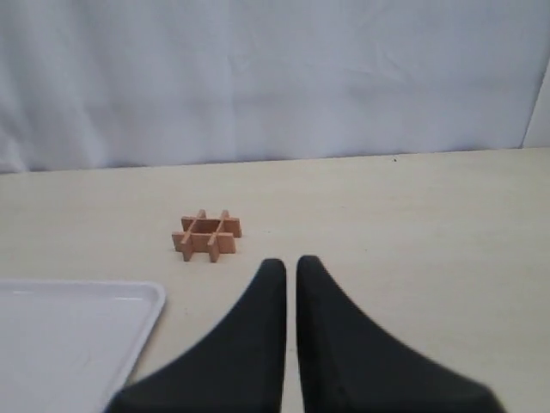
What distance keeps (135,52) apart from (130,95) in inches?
2.78

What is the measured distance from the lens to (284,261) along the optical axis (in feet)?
1.559

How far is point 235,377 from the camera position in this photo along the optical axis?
0.061m

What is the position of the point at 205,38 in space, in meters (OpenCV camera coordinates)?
(-0.102, -0.225, 0.633)

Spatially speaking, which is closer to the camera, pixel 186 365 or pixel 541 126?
pixel 186 365

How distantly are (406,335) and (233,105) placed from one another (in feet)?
1.474

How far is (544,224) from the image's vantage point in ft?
1.624

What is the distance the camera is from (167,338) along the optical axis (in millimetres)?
392

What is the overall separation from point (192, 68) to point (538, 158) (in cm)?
54.3

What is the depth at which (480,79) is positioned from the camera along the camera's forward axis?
0.635m

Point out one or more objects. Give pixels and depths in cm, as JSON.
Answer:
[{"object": "puzzle", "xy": [207, 235], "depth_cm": 49.2}]

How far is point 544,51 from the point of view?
1.998ft

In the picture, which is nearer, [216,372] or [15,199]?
[216,372]

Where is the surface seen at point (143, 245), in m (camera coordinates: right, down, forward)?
(-0.162, 0.069, 0.529)

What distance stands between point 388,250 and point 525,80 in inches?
14.55

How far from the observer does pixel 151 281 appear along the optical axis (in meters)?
0.466

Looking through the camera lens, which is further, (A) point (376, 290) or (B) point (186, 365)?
(A) point (376, 290)

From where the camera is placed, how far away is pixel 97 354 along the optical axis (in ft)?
1.252
